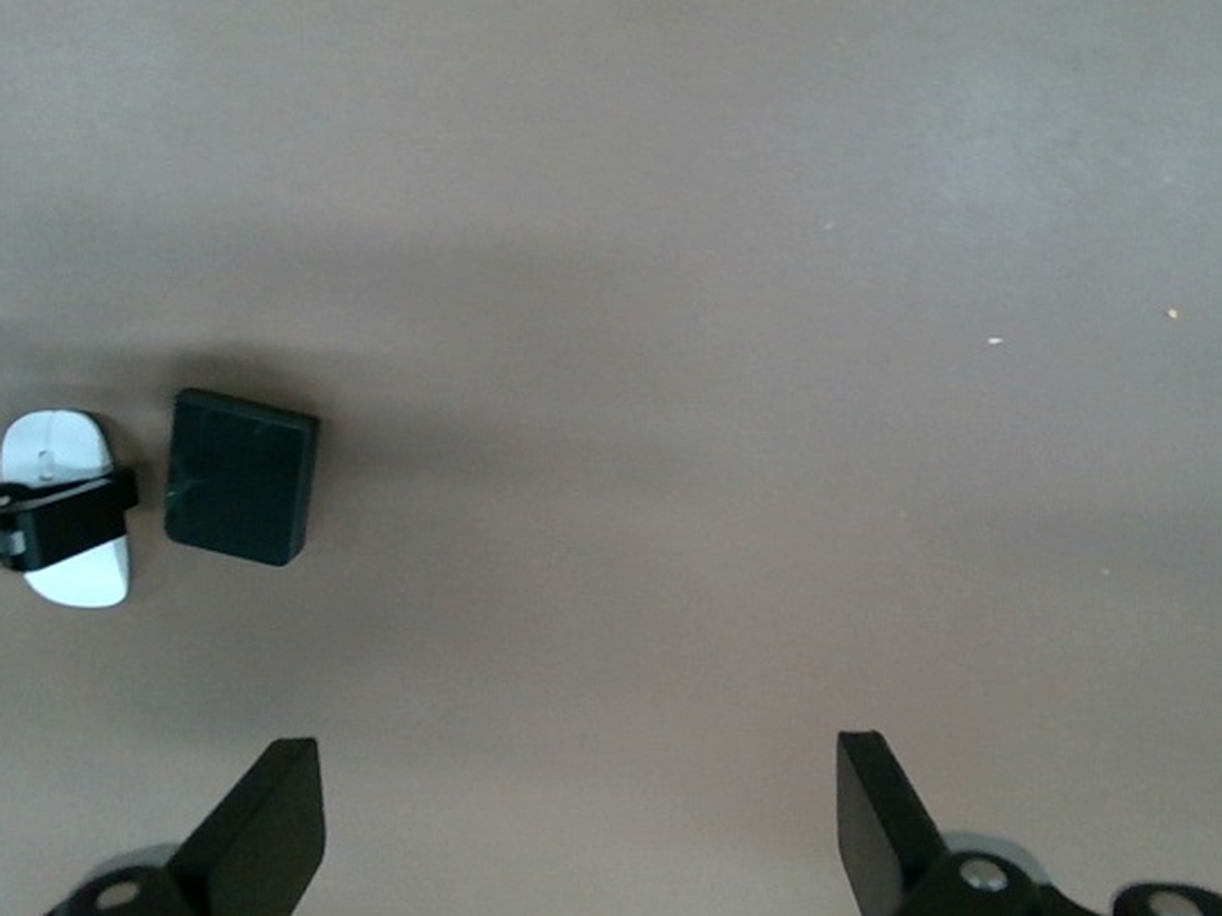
Test: the phone width greater than 6.8 in? (yes/no) No
Tell me the distance from the viewpoint to the phone. 17.8 in
